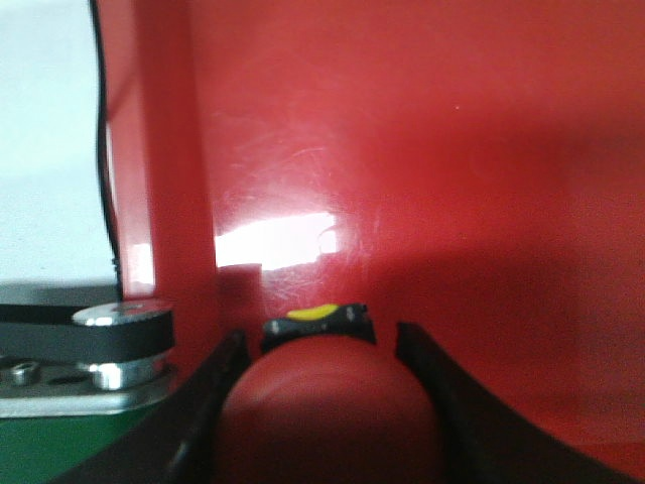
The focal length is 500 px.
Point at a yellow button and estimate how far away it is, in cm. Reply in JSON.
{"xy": [314, 313], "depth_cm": 11.4}
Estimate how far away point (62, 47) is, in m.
0.212
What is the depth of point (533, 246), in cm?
18.8
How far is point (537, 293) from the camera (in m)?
0.188
